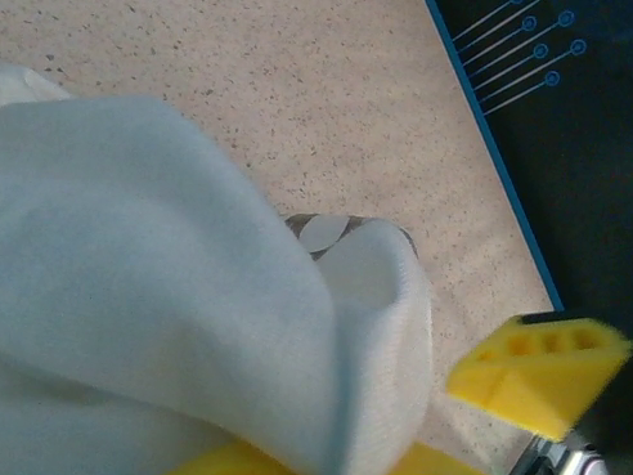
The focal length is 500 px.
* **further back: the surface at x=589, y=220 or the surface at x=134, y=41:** the surface at x=589, y=220
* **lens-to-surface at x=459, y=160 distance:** 59.8 cm
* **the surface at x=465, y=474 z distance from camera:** 6.8 cm
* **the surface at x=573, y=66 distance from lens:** 60.7 cm
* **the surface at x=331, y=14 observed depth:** 51.3 cm
